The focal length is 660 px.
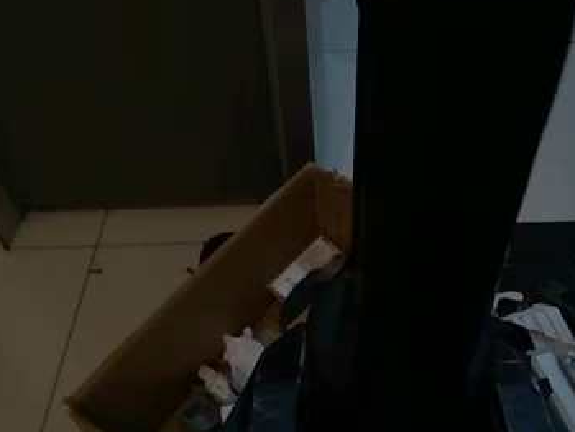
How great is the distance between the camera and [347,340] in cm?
7.0

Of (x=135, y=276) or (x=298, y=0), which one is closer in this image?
(x=298, y=0)

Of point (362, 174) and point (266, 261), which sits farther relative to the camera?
point (266, 261)

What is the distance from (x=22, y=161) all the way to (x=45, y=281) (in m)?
0.171

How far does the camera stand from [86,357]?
82.0 cm

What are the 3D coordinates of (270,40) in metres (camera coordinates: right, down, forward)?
(-0.019, -0.207, 0.793)

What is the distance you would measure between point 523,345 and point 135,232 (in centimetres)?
54.7

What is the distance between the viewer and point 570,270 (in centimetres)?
79.8

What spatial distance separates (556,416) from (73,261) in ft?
2.996

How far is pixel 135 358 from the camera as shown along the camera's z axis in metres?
0.612

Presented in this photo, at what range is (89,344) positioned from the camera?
2.730 feet

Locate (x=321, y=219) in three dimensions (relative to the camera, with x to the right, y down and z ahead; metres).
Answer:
(0.044, 0.005, 0.828)

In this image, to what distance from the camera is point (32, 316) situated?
34.11 inches

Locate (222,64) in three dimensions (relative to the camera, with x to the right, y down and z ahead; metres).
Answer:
(-0.077, -0.182, 0.814)

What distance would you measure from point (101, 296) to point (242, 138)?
281 mm

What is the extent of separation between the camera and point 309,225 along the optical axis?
0.809 m

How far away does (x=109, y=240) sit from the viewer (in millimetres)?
939

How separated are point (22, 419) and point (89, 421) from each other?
0.214 meters

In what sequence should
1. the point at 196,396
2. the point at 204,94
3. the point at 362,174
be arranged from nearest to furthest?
1. the point at 362,174
2. the point at 196,396
3. the point at 204,94

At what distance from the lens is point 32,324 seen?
2.816 ft

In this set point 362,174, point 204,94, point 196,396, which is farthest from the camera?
point 204,94

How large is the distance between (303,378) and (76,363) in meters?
0.800

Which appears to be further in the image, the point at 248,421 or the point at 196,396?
the point at 196,396
